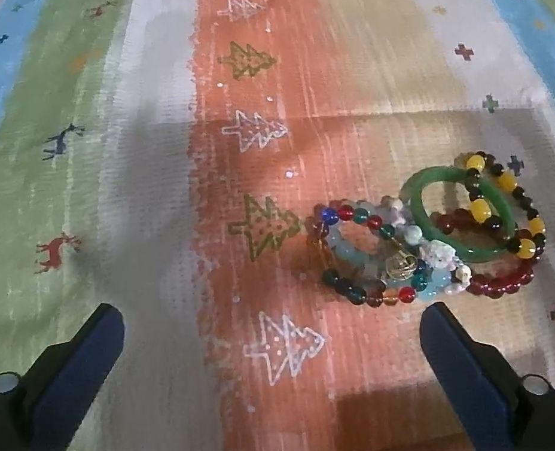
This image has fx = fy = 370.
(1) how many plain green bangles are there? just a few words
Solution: one green bangle
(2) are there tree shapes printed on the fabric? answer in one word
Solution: yes
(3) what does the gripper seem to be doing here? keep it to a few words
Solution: reaching for some bracelets
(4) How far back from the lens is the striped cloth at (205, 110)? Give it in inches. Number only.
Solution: 9.4
